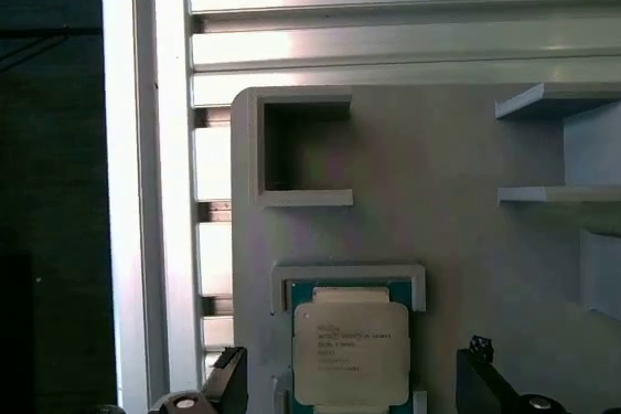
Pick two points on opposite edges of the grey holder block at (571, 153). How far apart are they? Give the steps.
True size ≈ 3.7 cm
Edge pixels: (571, 85), (571, 201)
Apparent size = 201 − 85 = 116 px
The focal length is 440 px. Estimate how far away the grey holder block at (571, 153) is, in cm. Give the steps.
Depth = focal length × true size ÷ apparent size = 440 × 3.7 ÷ 116 = 14.0 cm
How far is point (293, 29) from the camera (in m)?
0.18
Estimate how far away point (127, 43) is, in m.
0.18
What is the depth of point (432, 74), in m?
0.18
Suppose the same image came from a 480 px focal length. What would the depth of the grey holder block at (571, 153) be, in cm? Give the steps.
Depth = focal length × true size ÷ apparent size = 480 × 3.7 ÷ 116 = 15.3 cm
